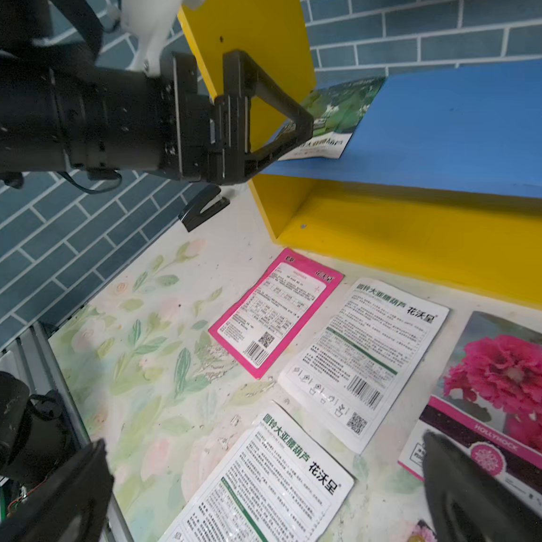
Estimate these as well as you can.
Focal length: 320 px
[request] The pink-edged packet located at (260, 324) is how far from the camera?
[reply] Depth: 43.4 cm.
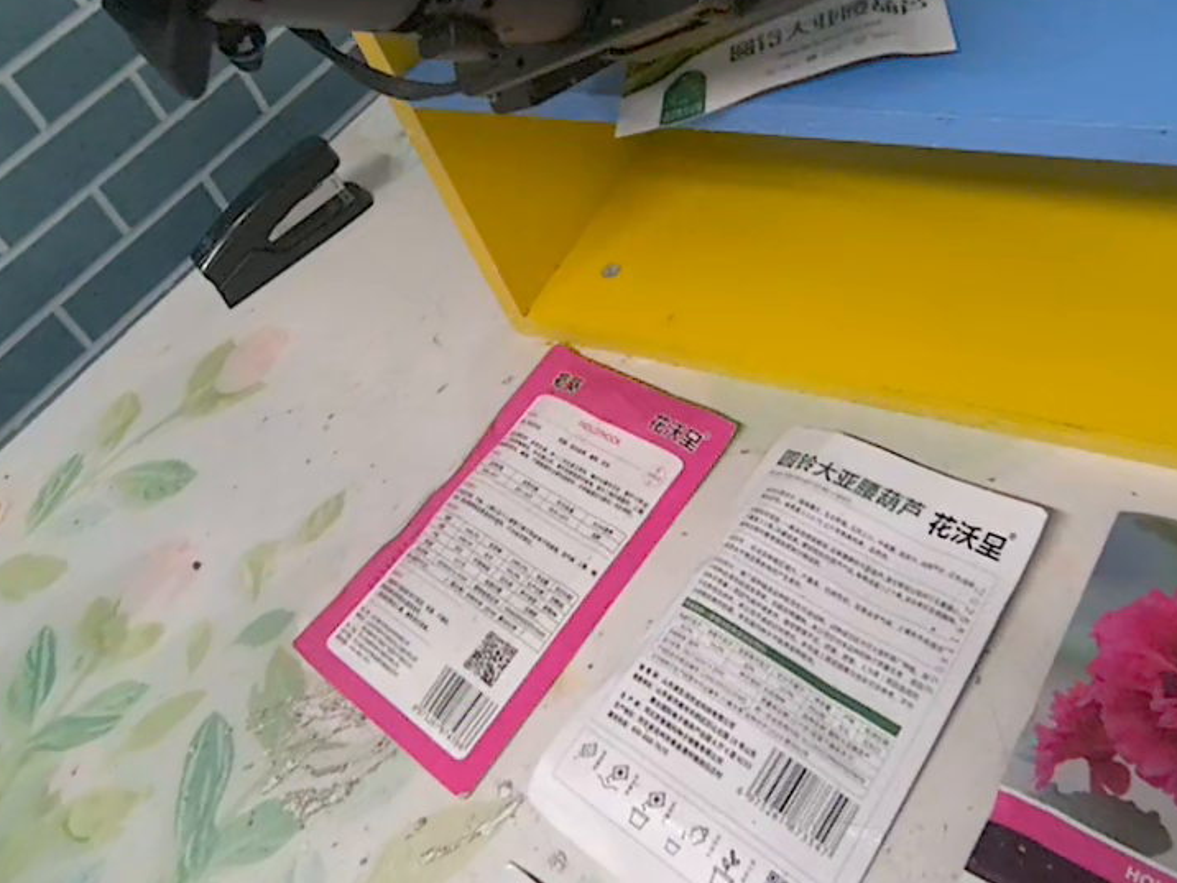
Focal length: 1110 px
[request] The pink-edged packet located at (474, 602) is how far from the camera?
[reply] Depth: 45.2 cm.
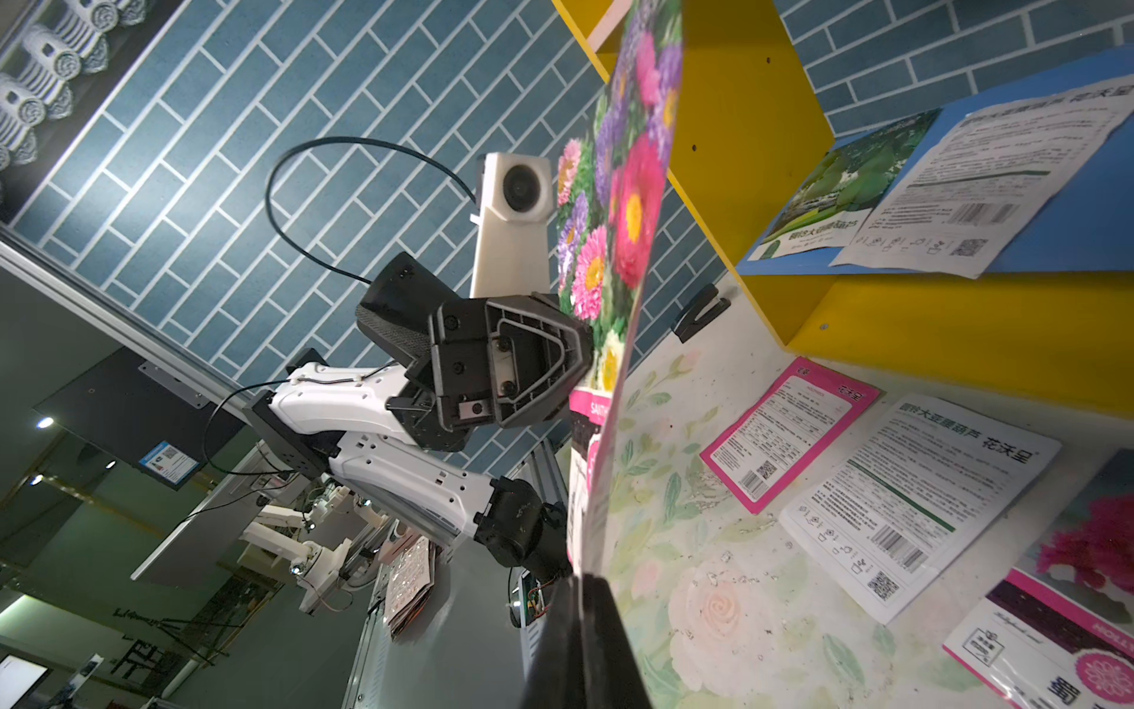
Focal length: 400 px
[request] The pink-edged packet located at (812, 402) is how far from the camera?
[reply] Depth: 45.4 cm.
